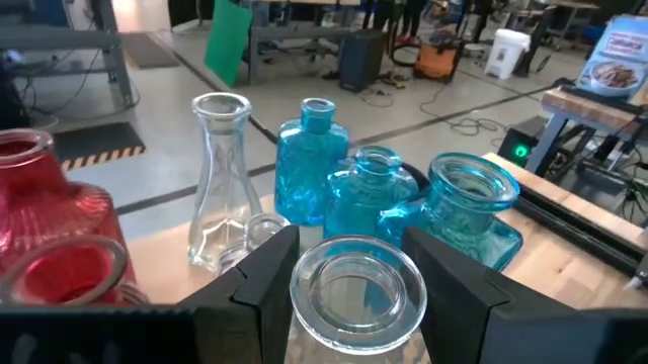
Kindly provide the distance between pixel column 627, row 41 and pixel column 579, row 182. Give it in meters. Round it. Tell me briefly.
Best guess: 1.2 m.

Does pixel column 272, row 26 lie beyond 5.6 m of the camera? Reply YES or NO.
NO

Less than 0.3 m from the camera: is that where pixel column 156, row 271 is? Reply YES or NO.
YES

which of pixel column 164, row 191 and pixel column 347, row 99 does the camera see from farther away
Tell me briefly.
Looks like pixel column 347, row 99.

